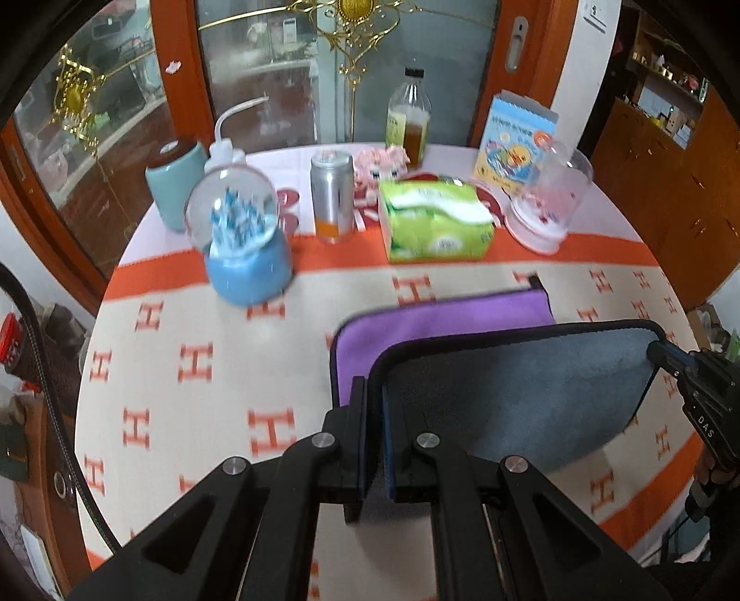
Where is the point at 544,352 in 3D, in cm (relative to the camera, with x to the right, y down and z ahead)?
(11.6, 2.6, 16.1)

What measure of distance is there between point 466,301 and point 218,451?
12.62 inches

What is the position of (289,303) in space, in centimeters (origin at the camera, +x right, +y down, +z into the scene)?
(-9.2, -1.1, 32.2)

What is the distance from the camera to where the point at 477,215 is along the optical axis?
1.051 feet

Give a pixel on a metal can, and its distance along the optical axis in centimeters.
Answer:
(331, 194), 31.8 centimeters

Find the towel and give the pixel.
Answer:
(517, 393)

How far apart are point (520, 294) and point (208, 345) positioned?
38.8cm

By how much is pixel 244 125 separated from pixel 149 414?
602 millimetres

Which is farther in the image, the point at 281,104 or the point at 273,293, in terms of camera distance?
the point at 281,104

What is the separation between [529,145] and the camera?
15.30 inches

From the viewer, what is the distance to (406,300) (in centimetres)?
33.2

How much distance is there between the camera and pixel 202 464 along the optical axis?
0.220m

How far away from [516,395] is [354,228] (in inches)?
12.27

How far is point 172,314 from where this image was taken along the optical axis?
0.306 metres

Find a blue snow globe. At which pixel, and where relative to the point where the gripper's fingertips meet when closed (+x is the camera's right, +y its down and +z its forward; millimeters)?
[245, 240], offset (-124, -108, 134)

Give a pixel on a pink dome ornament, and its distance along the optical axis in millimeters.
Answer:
(545, 199), 333 millimeters

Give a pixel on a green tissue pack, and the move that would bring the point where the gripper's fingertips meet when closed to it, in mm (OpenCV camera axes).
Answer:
[434, 222], offset (78, -142, 186)

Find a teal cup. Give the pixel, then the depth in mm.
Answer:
(174, 180), 307 mm

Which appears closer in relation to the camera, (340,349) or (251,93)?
(340,349)

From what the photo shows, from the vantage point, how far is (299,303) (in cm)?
32.3

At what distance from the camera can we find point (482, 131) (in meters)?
0.561

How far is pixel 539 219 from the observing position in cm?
36.6

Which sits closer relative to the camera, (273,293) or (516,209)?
(273,293)
